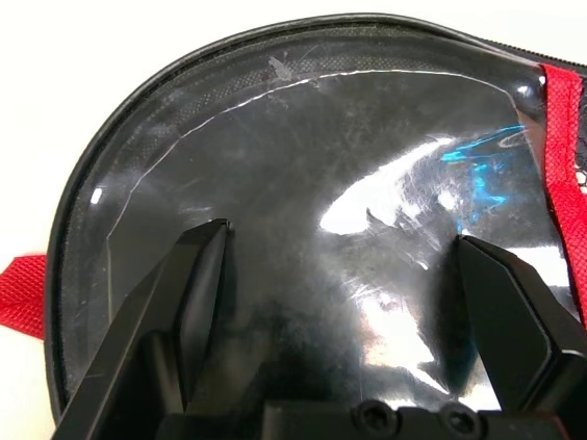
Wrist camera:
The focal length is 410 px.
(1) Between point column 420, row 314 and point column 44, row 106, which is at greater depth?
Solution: point column 44, row 106
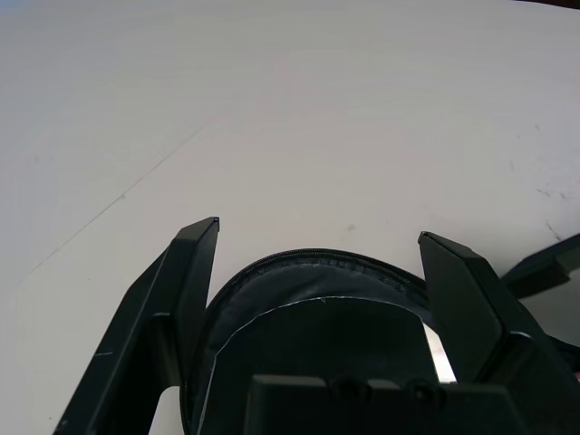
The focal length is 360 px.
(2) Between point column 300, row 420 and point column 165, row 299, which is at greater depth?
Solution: point column 165, row 299
